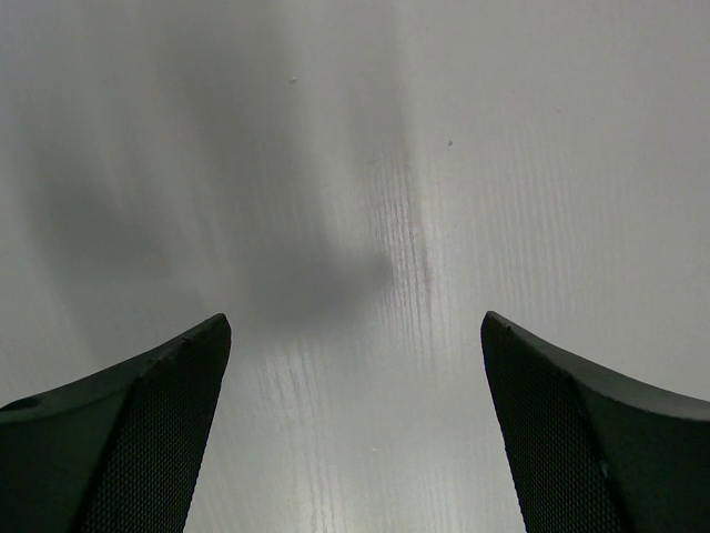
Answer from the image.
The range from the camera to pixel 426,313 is 191 mm.
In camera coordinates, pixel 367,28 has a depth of 162 mm.
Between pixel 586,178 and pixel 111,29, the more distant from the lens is pixel 586,178.
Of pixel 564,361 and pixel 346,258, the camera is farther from pixel 346,258.
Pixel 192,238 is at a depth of 161 mm.
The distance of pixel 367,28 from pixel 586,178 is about 120 mm.
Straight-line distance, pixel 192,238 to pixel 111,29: 74 mm.
